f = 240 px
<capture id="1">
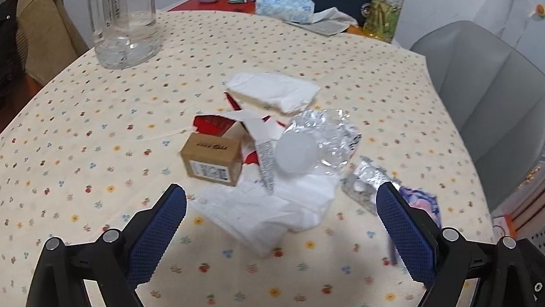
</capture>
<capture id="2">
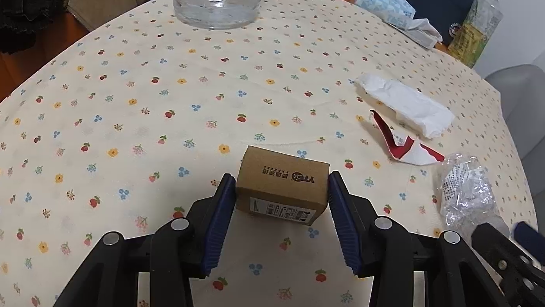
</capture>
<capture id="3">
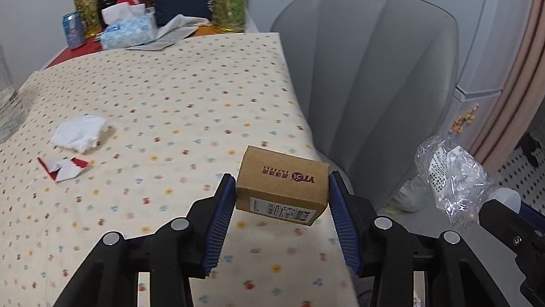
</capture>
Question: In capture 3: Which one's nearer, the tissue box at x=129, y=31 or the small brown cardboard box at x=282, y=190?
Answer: The small brown cardboard box is nearer.

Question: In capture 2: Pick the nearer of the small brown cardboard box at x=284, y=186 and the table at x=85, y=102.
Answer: The small brown cardboard box, it seems.

